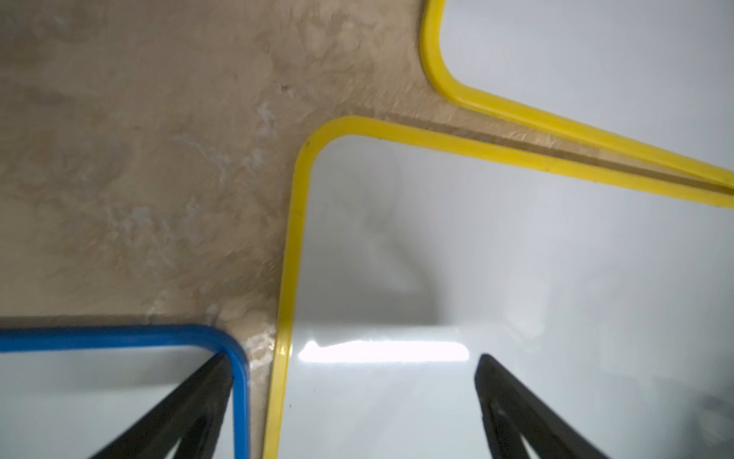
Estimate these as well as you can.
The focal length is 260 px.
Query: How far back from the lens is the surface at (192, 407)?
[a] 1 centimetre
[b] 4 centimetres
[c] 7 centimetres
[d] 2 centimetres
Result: [c] 7 centimetres
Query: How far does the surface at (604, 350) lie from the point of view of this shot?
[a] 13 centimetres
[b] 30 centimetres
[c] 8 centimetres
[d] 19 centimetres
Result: [a] 13 centimetres
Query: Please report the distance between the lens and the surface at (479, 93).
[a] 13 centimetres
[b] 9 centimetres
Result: [b] 9 centimetres
